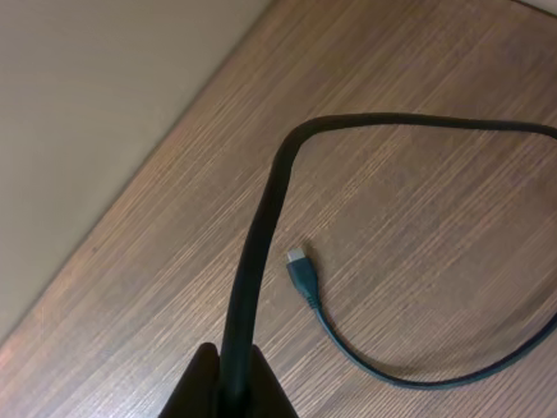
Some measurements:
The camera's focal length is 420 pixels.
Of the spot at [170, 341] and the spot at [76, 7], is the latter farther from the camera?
no
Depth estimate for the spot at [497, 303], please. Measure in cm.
31.3 cm or so.
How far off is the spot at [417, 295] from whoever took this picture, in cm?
Looks like 32.9 cm.
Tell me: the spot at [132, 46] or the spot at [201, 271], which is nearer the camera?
The spot at [132, 46] is in front.
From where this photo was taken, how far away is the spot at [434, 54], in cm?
Somewhere near 36.6 cm.
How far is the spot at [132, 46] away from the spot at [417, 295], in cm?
About 30.3 cm.
